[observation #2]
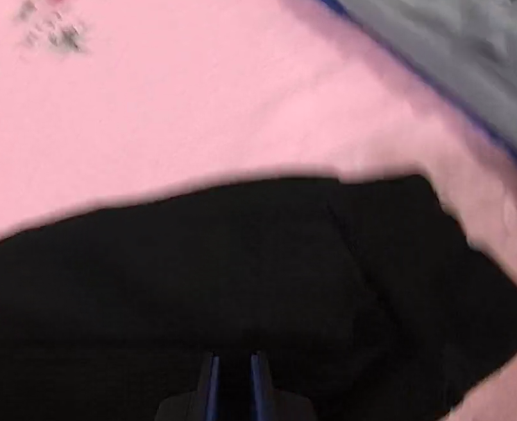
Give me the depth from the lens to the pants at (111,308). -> about 6.7 inches
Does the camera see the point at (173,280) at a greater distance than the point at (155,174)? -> no
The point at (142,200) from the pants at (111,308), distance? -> about 2.2 inches
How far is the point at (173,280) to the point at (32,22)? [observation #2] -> about 12.7 inches
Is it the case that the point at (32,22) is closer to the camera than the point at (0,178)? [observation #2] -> no
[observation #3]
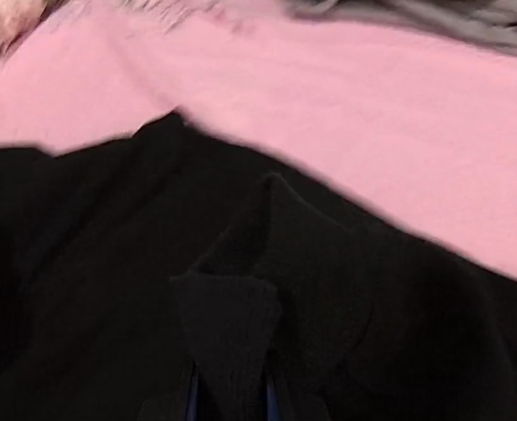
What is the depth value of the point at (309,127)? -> about 9.0 inches
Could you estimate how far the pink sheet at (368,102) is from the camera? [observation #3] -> about 9.3 inches
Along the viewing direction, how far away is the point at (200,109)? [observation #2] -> about 8.5 inches
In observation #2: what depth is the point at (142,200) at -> about 7.6 inches
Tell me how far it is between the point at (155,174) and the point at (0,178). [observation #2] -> about 5.1 inches
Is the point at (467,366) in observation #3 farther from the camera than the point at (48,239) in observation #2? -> no
